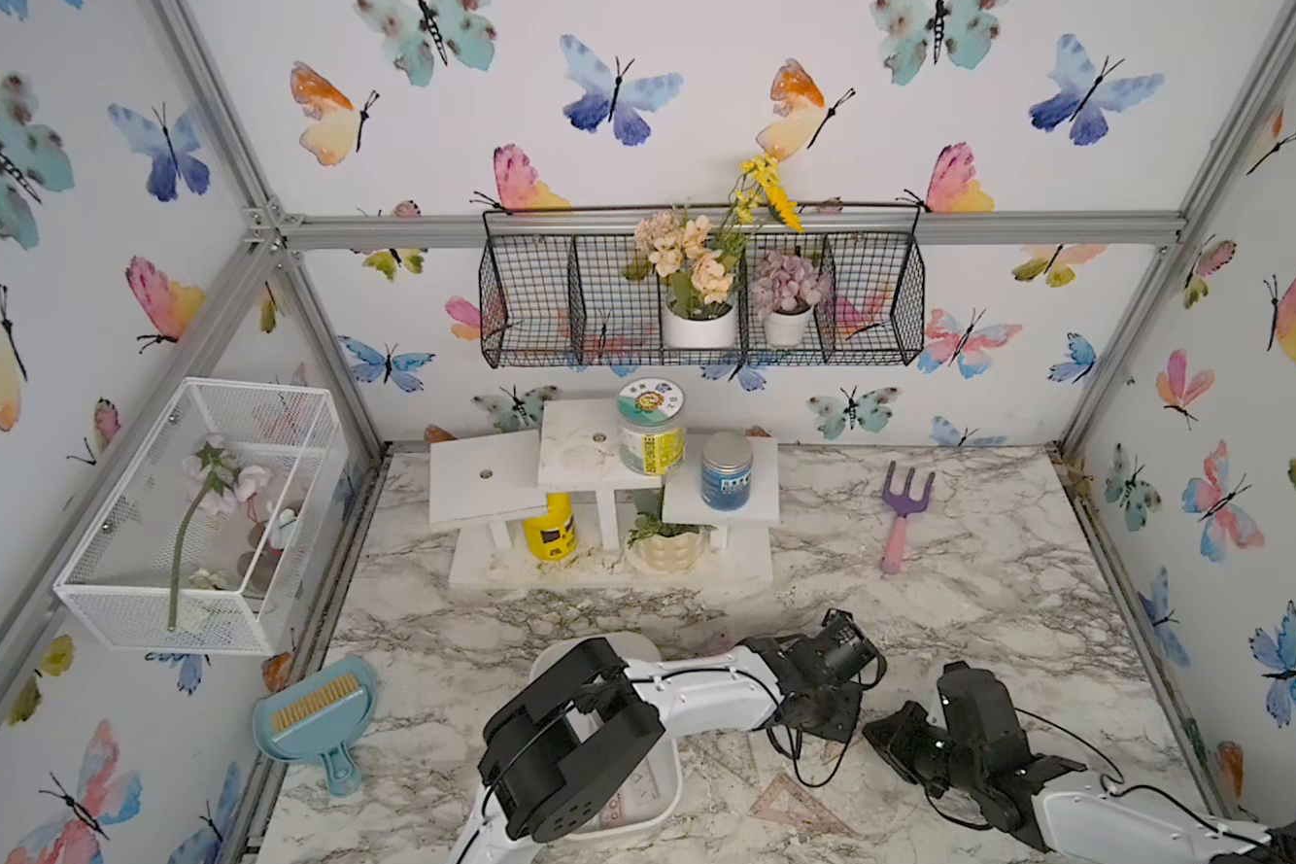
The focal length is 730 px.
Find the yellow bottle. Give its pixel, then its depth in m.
(552, 535), 1.016 m
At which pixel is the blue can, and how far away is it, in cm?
(727, 457), 89.8 cm
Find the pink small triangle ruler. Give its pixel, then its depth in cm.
(824, 818), 85.6 cm
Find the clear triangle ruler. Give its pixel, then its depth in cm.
(735, 749), 90.8 cm
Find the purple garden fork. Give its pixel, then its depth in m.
(904, 503), 1.164 m
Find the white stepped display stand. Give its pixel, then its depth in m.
(553, 501), 0.979 m
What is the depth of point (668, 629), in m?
1.02
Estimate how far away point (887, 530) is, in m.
1.13
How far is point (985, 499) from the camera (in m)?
1.17
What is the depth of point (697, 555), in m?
1.06
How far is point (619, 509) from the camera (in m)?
1.02
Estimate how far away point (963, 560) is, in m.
1.09
